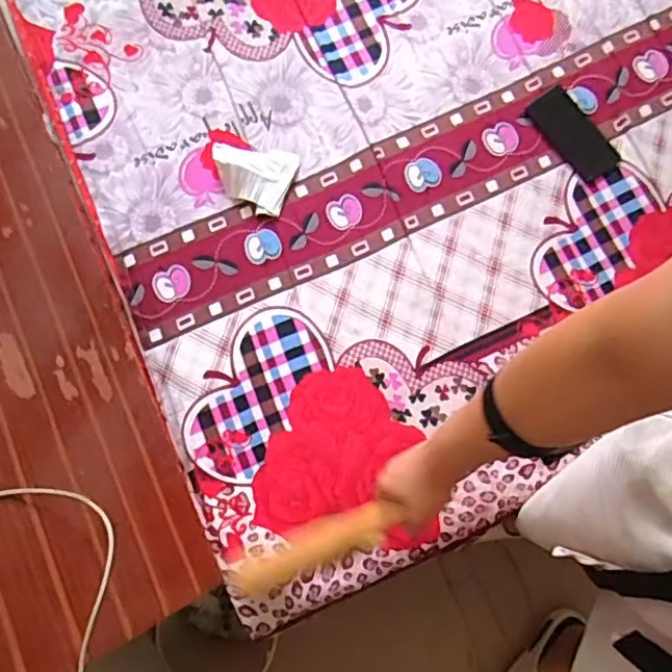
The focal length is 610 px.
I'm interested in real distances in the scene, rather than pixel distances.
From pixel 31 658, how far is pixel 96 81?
88.0cm

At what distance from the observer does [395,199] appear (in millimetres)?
1004

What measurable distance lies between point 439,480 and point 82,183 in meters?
0.767

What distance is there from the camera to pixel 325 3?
107.0 cm

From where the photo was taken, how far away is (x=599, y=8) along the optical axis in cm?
107.3

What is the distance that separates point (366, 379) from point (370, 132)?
1.355ft

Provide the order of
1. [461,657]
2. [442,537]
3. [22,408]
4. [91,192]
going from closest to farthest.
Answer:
[22,408] → [442,537] → [91,192] → [461,657]

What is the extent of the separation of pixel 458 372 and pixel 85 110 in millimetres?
750

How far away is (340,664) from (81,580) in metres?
0.850

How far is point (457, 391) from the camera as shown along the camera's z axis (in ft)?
3.073

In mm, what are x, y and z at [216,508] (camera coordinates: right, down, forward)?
(-171, 247, 879)

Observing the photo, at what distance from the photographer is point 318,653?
129.3 cm

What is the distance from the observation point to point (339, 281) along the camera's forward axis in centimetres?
97.3

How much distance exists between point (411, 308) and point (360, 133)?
0.309 m

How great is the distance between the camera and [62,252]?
2.759ft

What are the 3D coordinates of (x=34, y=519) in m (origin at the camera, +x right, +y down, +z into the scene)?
(-0.300, 0.183, 0.611)

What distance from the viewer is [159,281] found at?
95.8cm

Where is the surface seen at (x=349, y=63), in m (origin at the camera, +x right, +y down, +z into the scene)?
(0.022, -0.466, 1.051)

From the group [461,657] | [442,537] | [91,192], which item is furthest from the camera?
[461,657]

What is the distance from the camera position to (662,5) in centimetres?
108.8

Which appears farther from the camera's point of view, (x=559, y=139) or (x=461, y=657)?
(x=461, y=657)

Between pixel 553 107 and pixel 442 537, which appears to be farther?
pixel 553 107

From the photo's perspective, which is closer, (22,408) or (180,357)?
(22,408)
